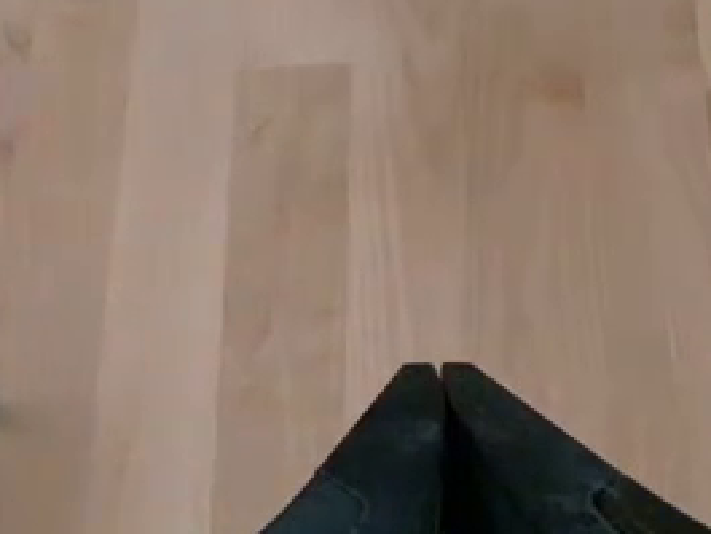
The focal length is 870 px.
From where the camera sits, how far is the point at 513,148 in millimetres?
338

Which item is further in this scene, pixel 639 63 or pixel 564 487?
pixel 639 63

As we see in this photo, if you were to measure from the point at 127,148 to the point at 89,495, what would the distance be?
0.138 meters

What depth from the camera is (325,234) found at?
336mm

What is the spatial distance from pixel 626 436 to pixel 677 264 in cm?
6.6

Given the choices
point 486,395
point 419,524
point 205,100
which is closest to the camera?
point 419,524

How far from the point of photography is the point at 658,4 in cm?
35.0

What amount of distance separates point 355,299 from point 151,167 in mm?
102

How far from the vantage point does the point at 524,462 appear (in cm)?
7.7

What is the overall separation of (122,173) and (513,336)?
170 mm

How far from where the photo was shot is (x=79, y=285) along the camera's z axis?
13.48 inches

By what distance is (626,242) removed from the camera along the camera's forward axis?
32.1cm

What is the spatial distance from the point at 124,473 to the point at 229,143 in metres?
0.135

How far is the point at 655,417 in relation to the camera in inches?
11.82

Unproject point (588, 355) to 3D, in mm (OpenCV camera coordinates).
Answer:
(83, 32, 310)

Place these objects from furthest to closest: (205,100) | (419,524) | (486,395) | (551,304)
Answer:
(205,100) → (551,304) → (486,395) → (419,524)

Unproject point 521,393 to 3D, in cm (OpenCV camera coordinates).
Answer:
(5.9, 4.5, 30.9)

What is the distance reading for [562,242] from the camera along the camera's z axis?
1.062 ft

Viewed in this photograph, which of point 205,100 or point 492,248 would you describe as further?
point 205,100

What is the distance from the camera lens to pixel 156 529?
0.309 m

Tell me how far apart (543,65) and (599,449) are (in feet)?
0.499

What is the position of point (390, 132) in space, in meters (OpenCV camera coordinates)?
(0.014, -0.053, 0.346)

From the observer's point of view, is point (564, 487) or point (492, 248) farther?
point (492, 248)
